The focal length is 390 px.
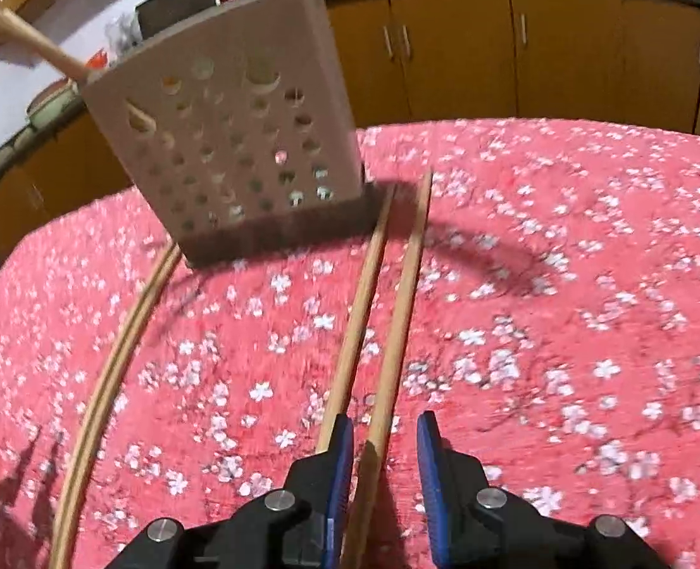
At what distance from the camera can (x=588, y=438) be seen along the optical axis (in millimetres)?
111

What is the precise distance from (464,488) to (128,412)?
0.17 metres

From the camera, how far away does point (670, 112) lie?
1.00m

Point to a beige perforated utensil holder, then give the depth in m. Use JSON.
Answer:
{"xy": [242, 138], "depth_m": 0.182}

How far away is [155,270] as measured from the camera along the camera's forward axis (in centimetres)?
25.4

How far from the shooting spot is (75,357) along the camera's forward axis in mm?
218

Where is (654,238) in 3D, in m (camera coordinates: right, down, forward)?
(0.167, -0.031, 0.167)

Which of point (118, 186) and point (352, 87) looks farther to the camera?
point (118, 186)

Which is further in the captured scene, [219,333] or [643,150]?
[643,150]

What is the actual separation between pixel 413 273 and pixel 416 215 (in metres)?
0.05

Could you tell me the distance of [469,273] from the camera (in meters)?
0.18

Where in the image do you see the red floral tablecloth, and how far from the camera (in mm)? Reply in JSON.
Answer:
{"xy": [639, 296], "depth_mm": 145}

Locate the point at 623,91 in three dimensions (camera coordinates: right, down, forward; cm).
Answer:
(93.9, -72.7, 101.4)

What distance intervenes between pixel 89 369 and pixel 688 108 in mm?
1795

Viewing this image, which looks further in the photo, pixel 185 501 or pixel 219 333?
pixel 219 333

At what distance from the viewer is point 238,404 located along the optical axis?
160 millimetres

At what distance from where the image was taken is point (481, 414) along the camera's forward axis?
0.427 ft

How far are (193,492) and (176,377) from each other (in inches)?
2.51

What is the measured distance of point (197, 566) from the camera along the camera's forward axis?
0.06 metres
